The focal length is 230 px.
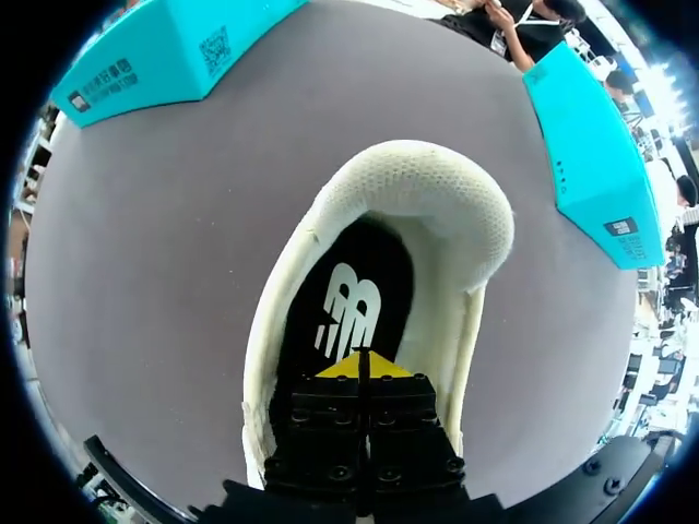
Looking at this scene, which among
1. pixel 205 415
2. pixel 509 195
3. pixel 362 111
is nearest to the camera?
pixel 205 415

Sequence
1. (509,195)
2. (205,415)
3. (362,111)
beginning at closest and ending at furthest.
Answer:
(205,415), (362,111), (509,195)

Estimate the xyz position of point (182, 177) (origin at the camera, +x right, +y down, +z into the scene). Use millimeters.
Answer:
(-147, -74, 131)

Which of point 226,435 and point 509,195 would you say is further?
point 509,195

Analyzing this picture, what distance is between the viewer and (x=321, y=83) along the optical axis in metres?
0.160

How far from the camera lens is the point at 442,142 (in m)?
0.177

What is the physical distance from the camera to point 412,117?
0.571 ft

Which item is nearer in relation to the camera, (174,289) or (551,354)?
(174,289)

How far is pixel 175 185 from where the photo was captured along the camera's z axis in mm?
129

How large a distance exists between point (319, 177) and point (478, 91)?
0.245 metres

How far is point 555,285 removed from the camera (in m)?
0.196

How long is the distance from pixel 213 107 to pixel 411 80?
0.200m

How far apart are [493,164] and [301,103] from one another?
0.189 metres

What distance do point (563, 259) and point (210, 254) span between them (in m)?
0.355

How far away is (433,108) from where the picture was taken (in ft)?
0.591

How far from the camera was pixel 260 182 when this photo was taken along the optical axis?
14.5 cm

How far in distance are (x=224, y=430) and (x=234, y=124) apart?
25.1 cm

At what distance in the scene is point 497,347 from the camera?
173mm

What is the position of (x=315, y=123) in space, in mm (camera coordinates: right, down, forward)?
(-41, -116, 156)

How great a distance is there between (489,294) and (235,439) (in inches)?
9.66

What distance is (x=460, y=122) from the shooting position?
0.609 ft

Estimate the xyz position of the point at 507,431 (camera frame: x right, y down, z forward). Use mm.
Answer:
(160, 184, 173)

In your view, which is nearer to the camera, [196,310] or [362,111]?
[196,310]
